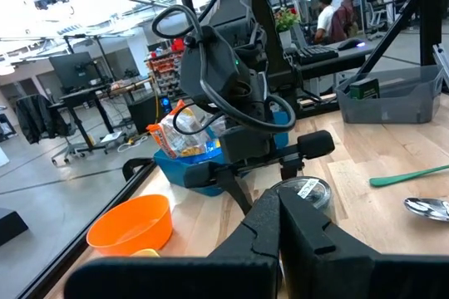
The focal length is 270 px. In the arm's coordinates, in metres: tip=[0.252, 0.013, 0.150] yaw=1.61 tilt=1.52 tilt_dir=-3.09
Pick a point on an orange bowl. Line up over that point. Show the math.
Orange bowl: at (111, 233)
Spot straight below the gripper: below the image
Gap right in the image ≈ -0.274 m
Gap up in the image ≈ 0.235 m
Image right, in the arm's axes = (cos(yaw), sin(yaw)) = (cos(1.61), sin(1.61)) = (-0.039, 0.999)
Image up, in the arm's axes = (-sin(yaw), cos(yaw)) = (-0.999, -0.039)
Move = gap right × image right + gap up × image up = -0.274 × (-0.039, 0.999) + 0.235 × (-0.999, -0.039) = (-0.224, -0.283) m
Goal = tip + move = (0.252, 0.013) + (-0.224, -0.283) = (0.028, -0.270) m
Distance to move = √((-0.224)² + (-0.283)²) = 0.361 m
Lined up before moving (within 0.02 m)? 0.361 ≥ 0.02, so no
